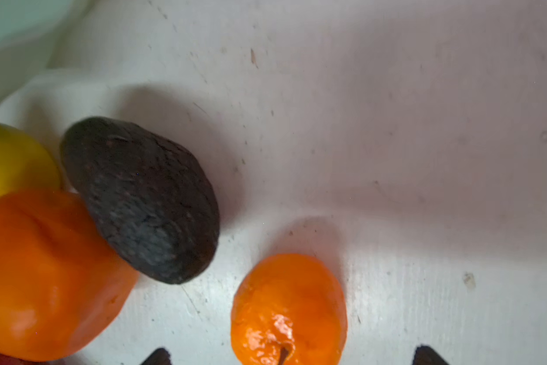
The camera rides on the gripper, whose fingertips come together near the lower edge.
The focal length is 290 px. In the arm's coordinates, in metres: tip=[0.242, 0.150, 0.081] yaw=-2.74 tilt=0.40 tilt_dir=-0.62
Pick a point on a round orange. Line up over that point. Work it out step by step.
Round orange: at (288, 321)
Where the gripper would land: (305, 303)
Offset right in the picture ≈ -0.006 m
Offset up in the picture ≈ -0.007 m
Picture right, in the arm's axes = (cos(yaw), sin(yaw)) = (cos(-2.74), sin(-2.74)) = (-0.920, -0.391)
Picture up, in the arm's axes = (-sin(yaw), cos(yaw)) = (0.391, -0.920)
Move = offset right * picture right + offset up * picture up = -0.006 * (-0.920, -0.391) + (-0.007) * (0.391, -0.920) = (0.003, 0.009) m
Target = tip + move = (0.242, 0.150) + (0.003, 0.009) = (0.245, 0.159) m
Distance to move = sqrt(0.003^2 + 0.009^2) = 0.009 m
Lined up before moving (within 0.02 m)? 0.009 < 0.02, so yes
